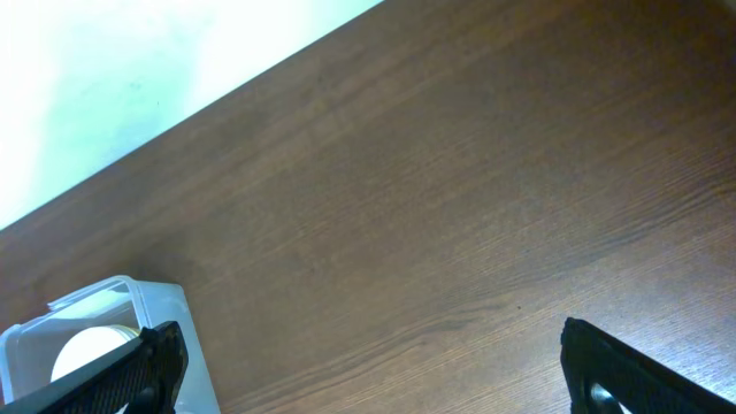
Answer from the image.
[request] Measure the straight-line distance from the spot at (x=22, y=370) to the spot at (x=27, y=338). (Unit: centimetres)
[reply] About 3.5 cm apart.
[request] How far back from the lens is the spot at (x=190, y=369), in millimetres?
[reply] Approximately 446 mm.
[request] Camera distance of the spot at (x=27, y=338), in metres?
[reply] It's 0.439 m away.
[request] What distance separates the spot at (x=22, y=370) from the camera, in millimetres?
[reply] 432 mm.
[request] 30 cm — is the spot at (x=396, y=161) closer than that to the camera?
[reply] no
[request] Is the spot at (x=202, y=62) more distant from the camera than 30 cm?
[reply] yes
